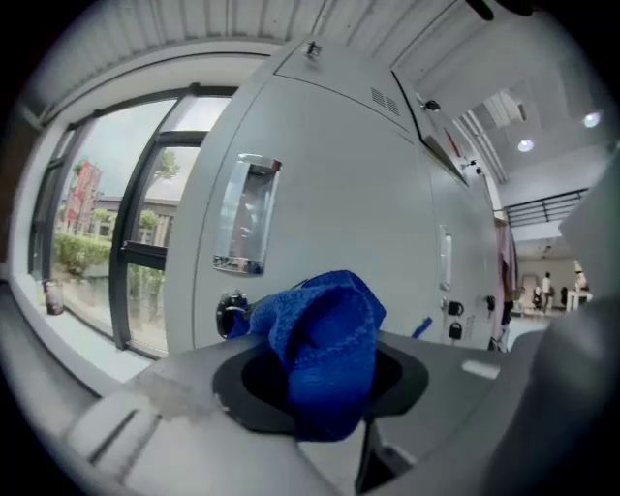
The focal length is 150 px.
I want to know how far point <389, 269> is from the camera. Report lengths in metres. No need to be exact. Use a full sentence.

Point <389, 269> appears at a camera distance of 0.15 m.

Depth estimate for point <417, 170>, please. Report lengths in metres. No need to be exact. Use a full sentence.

Along the camera's viewing axis, point <417, 170> is 0.19 m out.

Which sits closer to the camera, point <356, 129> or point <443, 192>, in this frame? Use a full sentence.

Point <356, 129> and point <443, 192> differ in depth, and the closer of them is point <356, 129>.

